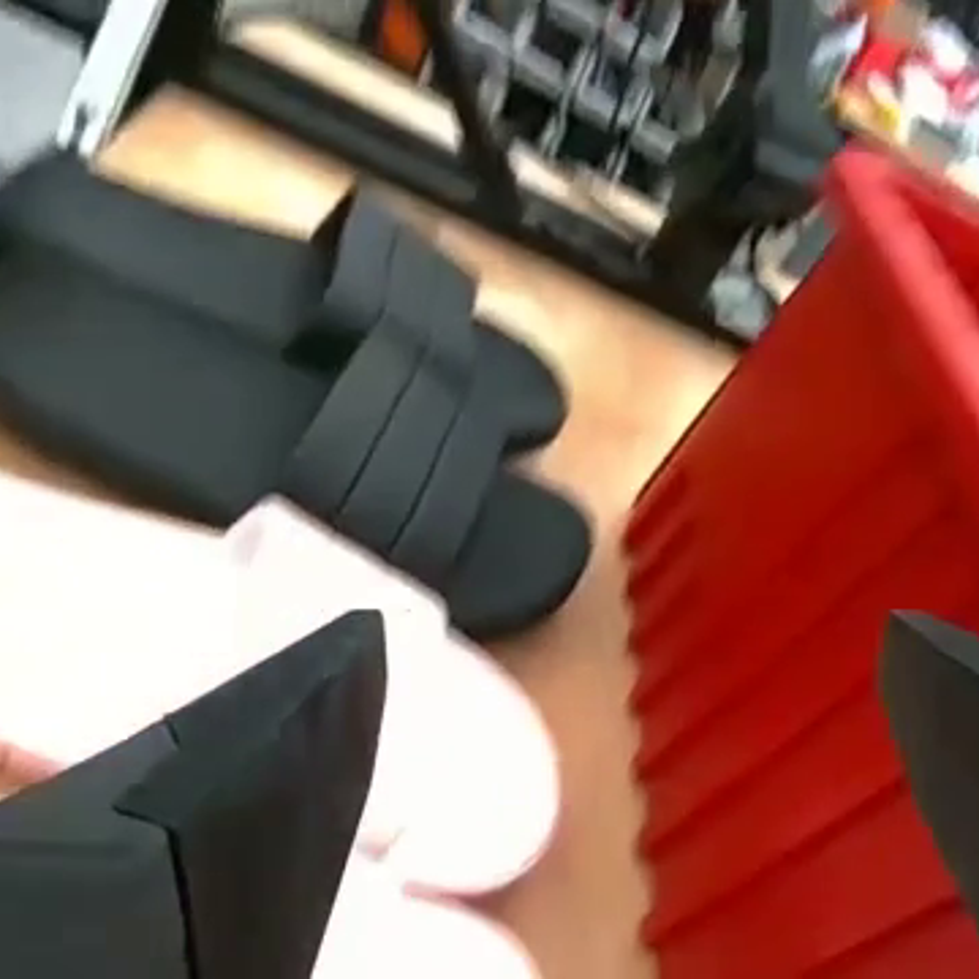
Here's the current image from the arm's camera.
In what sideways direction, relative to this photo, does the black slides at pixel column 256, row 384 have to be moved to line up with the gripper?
Right
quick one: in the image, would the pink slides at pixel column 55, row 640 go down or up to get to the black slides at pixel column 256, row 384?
Up
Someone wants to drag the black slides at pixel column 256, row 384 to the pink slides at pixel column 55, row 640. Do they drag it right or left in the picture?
Left
